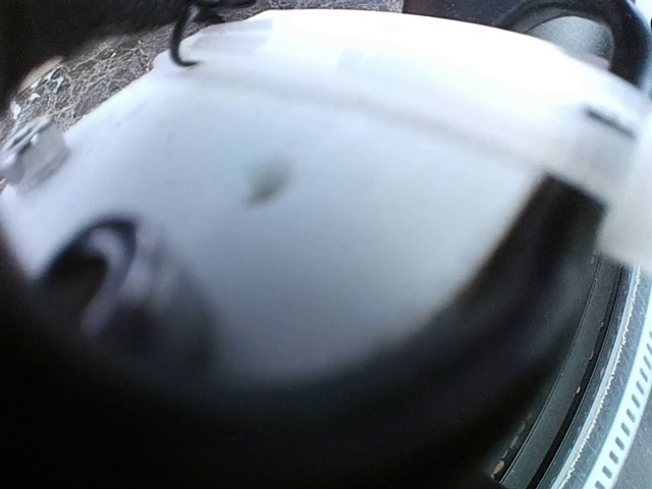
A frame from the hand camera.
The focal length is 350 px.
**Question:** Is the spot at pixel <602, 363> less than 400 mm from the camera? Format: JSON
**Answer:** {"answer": true}

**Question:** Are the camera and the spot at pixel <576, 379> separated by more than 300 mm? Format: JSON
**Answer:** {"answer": false}

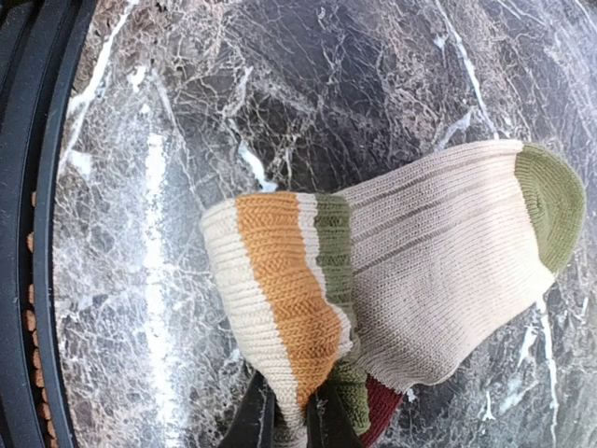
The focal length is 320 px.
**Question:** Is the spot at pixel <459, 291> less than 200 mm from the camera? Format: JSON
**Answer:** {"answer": true}

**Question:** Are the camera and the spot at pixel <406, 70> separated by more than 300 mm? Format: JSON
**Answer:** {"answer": false}

